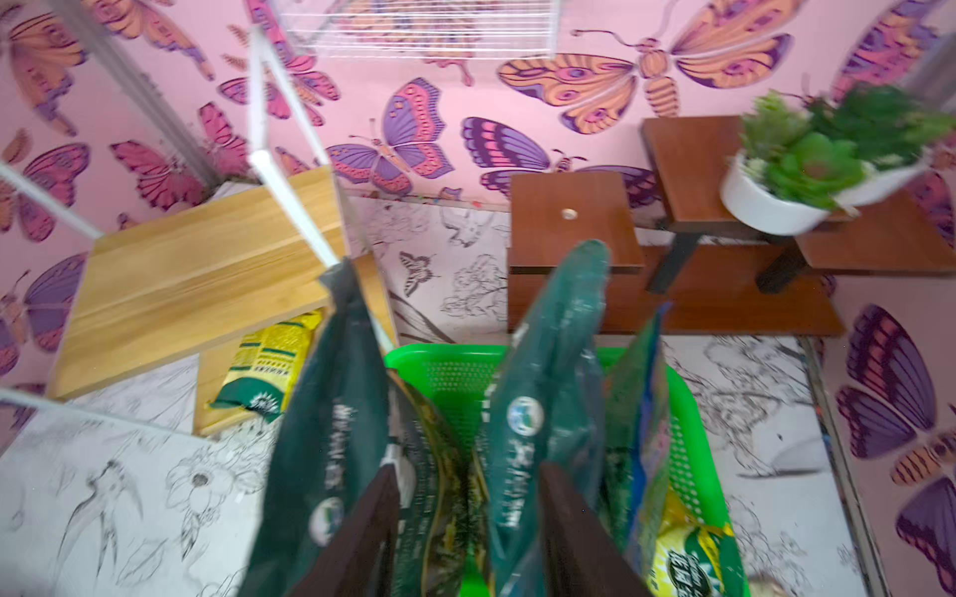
Prompt: Along the approach direction, how far is the green basket at [445, 362] past the fingertips? Answer in mm. Reply in plain English.
Response: The green basket at [445, 362] is 298 mm ahead.

Prompt: How far apart sideways are the gripper tips and the green basket at [445, 362], and in what direction? Answer in mm. Reply in plain English.
Response: Best guess: 35 mm left.

